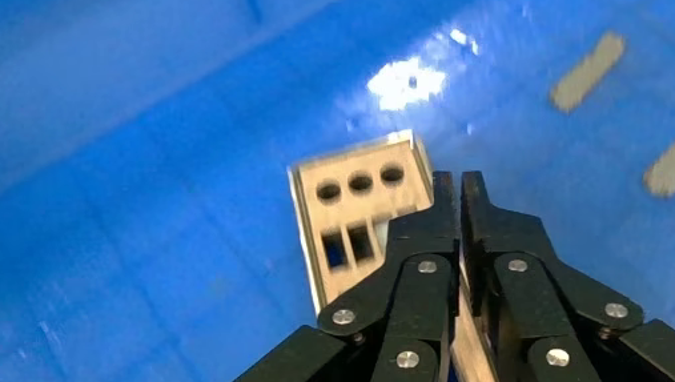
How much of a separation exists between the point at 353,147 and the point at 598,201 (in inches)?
4.08

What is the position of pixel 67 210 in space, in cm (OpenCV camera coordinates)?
(-11.0, 0.8, 25.6)

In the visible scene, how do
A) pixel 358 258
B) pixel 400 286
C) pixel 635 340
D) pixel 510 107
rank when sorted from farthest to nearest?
pixel 510 107
pixel 358 258
pixel 400 286
pixel 635 340

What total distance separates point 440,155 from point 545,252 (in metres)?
0.12

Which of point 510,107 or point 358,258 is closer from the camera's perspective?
point 358,258

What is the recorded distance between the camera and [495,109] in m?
0.25

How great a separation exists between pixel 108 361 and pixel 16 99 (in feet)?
0.35

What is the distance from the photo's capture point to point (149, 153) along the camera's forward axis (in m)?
0.26

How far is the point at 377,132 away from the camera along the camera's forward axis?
0.827ft

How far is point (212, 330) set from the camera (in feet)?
0.72

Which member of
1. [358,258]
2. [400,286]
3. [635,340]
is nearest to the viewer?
[635,340]

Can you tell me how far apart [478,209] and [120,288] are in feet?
0.50

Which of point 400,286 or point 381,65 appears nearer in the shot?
point 400,286

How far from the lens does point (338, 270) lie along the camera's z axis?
204 millimetres

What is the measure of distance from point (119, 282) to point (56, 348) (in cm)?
3.0

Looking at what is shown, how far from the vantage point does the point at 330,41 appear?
0.28 metres

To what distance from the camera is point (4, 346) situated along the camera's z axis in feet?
0.75

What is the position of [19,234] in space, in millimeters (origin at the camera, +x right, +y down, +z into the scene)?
(-127, 18, 254)

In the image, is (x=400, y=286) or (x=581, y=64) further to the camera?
(x=581, y=64)

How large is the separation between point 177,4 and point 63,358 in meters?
0.14

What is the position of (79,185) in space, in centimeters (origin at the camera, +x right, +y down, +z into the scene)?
(-10.7, -0.2, 26.1)

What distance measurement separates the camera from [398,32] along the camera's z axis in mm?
278

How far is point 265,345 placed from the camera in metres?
0.21
